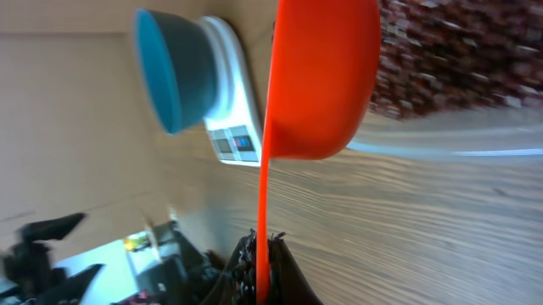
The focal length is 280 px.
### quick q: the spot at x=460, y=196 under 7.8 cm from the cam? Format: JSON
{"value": false}

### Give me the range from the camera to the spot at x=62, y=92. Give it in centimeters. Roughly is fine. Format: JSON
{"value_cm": 92}

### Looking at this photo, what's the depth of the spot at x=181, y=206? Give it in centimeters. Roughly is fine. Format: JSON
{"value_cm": 100}

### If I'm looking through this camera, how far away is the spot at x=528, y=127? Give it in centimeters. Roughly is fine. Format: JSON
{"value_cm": 14}

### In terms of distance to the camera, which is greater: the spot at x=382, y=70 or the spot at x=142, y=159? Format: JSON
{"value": "spot at x=142, y=159"}

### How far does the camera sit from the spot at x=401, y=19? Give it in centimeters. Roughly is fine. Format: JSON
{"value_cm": 16}

